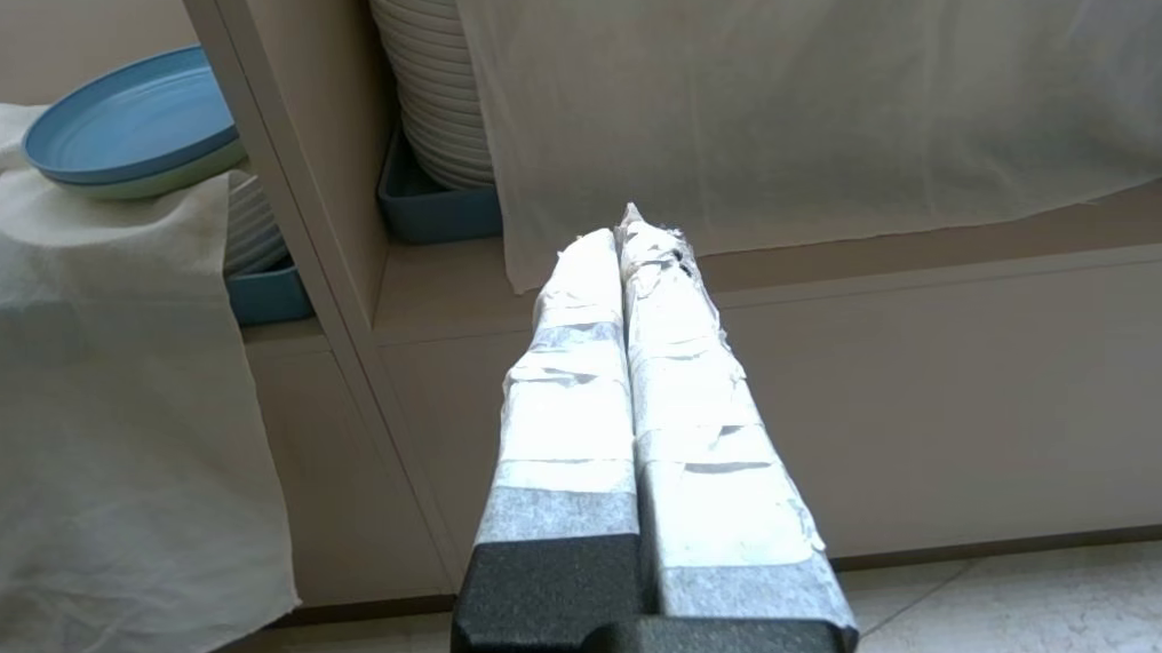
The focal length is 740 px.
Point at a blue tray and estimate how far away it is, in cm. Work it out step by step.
Position in the image: (436, 214)
Endpoints: (382, 171), (483, 237)
Apparent span = sqrt((483 - 382)^2 + (237 - 171)^2) = 121 px
Real span: about 8.7 cm
Distance = focal length * real span / apparent span = 740 * 8.7 / 121 = 53.2 cm
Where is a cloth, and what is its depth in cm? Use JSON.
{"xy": [55, 511], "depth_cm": 50.5}
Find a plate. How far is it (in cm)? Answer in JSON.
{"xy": [141, 120], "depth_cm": 56.3}
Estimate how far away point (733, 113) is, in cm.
48.2
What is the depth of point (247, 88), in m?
0.374
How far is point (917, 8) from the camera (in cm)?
44.1
